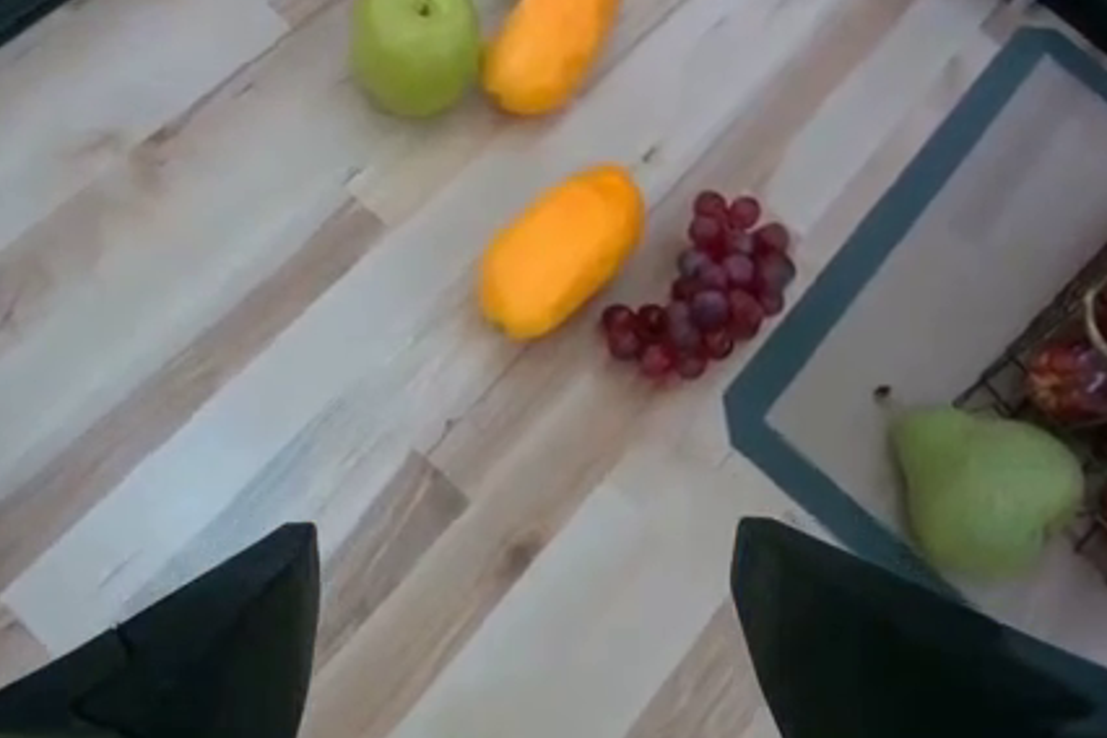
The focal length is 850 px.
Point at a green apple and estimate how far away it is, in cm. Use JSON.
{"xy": [417, 45], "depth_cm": 43.5}
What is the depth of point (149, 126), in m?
0.46
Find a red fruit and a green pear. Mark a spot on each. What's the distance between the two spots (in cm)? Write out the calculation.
Red fruit: at (744, 209), depth: about 46.3 cm
Green pear: at (993, 479), depth: about 40.0 cm
Offset in the image plane: about 17.4 cm
Depth offset = 46.3 - 40.0 = 6.3 cm
Distance = sqrt(offset in the image plane^2 + depth offset^2) = sqrt(17.4^2 + 6.3^2) = 18.5 cm
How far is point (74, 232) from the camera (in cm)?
43.5
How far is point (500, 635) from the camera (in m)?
0.41
